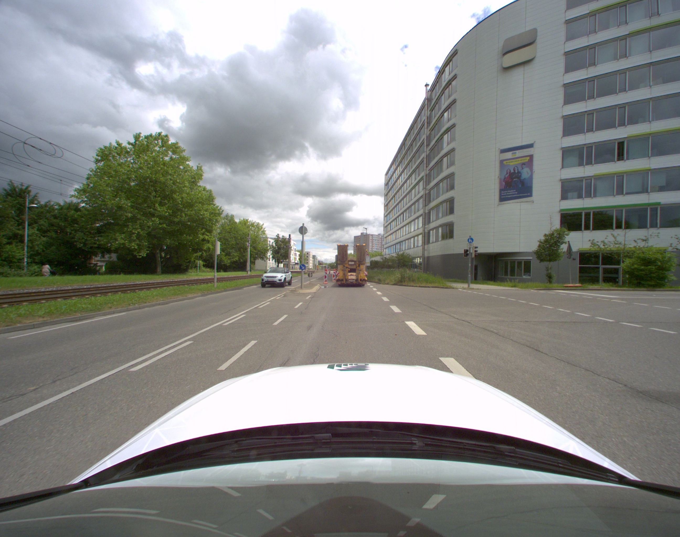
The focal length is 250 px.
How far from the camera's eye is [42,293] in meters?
14.8

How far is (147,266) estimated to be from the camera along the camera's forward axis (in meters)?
43.4

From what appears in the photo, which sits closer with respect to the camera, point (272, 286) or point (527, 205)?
point (272, 286)

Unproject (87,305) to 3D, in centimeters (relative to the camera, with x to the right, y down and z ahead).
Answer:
(-851, 124, 842)

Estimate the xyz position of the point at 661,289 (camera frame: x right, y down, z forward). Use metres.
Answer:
(18.55, 1.31, 14.88)

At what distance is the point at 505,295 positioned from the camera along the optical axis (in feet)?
43.4

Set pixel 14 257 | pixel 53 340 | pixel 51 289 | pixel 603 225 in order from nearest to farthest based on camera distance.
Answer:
pixel 53 340 → pixel 51 289 → pixel 14 257 → pixel 603 225

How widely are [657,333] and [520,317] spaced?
2.71m

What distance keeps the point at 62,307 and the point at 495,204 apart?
35.2 meters

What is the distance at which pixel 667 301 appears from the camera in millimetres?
10471

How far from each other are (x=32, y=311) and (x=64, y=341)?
12.3 ft

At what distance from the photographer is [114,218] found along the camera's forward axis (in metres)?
32.1

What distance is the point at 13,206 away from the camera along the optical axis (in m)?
22.4

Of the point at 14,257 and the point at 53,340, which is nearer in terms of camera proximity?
the point at 53,340

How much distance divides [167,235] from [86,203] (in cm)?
983

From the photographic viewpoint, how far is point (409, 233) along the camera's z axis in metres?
52.8

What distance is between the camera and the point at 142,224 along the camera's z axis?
1134 inches

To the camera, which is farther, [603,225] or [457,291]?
[603,225]

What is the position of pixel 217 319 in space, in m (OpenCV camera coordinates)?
(-3.77, 1.55, 7.58)

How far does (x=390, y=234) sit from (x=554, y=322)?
6563 centimetres

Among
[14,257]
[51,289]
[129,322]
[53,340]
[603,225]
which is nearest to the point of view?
[53,340]

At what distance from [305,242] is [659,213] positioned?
32.1 metres

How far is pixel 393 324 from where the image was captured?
6902 millimetres
